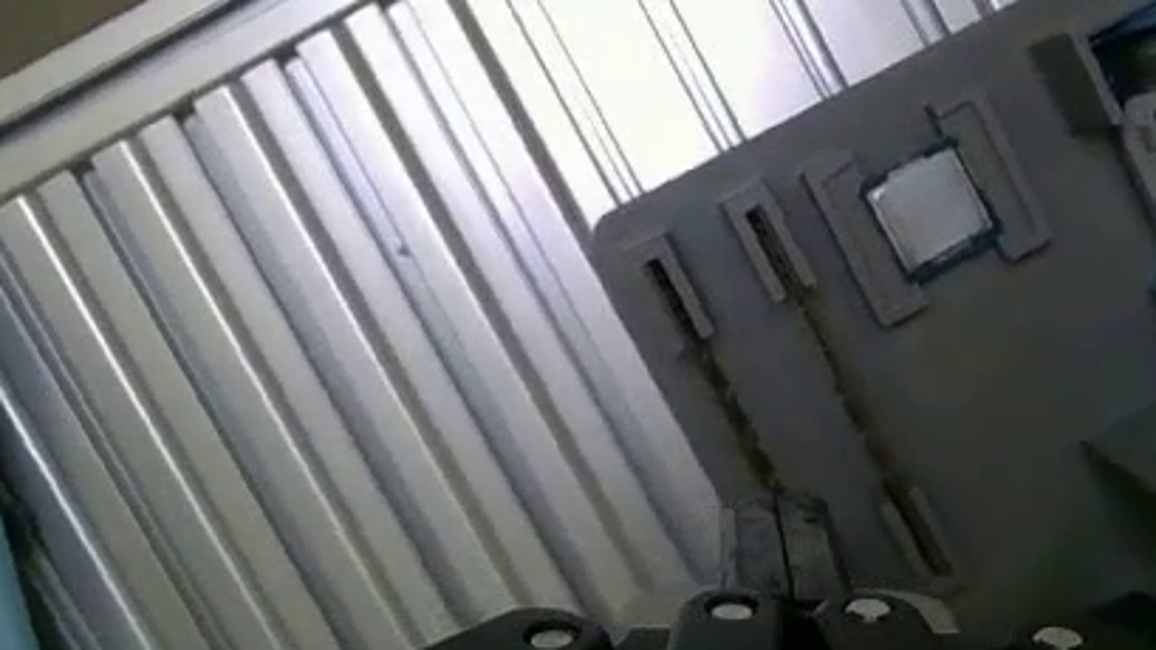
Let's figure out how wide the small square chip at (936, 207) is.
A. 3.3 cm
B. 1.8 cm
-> A
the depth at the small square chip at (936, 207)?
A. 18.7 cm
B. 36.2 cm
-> B
